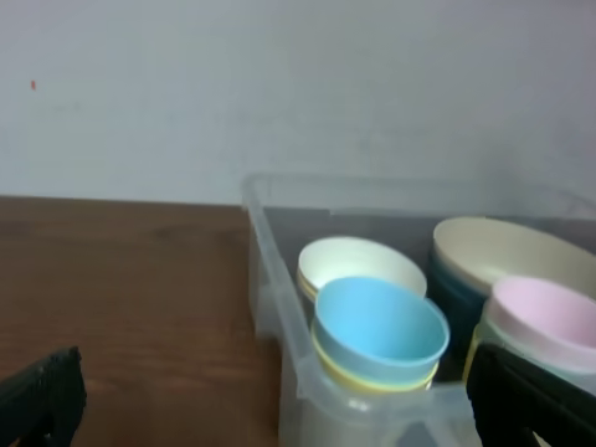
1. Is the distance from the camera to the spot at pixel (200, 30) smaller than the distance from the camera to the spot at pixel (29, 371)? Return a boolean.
False
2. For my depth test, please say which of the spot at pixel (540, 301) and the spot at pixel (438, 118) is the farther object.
The spot at pixel (438, 118)
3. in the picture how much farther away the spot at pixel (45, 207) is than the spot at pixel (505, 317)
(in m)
Approx. 0.286 m
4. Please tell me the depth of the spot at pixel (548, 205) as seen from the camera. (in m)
Approx. 0.483 m
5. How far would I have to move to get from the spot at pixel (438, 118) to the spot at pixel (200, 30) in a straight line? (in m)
Approx. 0.363 m
